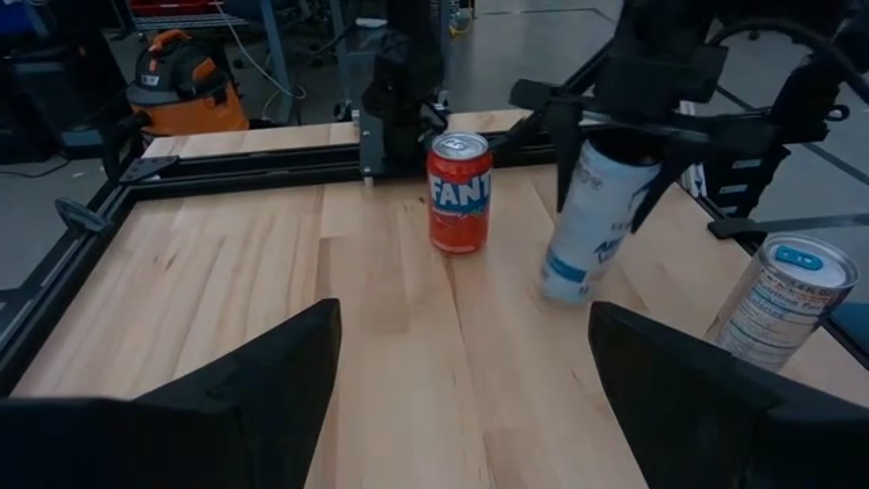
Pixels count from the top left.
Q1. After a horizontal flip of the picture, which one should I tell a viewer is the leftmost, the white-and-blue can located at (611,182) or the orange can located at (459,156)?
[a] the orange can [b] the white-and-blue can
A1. [b]

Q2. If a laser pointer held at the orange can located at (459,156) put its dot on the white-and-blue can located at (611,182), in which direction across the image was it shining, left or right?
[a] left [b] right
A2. [b]

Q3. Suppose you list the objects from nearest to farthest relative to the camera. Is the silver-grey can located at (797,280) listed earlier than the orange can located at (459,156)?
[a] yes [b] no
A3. [a]

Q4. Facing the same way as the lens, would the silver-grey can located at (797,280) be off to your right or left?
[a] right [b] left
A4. [a]

